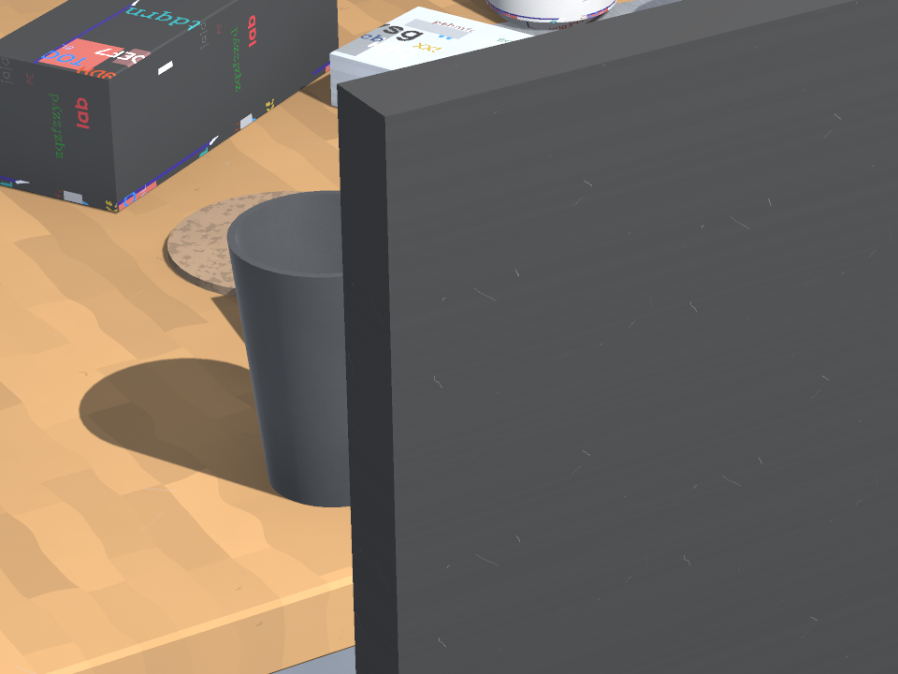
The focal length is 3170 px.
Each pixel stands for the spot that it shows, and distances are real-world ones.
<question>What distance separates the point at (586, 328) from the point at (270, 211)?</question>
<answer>48.7 cm.</answer>
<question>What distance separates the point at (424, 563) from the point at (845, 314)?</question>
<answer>11.6 cm.</answer>
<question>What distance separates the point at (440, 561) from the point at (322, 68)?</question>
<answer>84.9 cm.</answer>
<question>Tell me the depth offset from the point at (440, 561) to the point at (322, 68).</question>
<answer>82.8 cm.</answer>
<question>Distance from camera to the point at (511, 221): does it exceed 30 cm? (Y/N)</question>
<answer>Y.</answer>
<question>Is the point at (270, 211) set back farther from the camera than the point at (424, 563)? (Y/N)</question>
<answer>Y.</answer>
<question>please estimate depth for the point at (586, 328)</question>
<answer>68.5 cm.</answer>
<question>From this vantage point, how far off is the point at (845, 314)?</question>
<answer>72.4 cm.</answer>
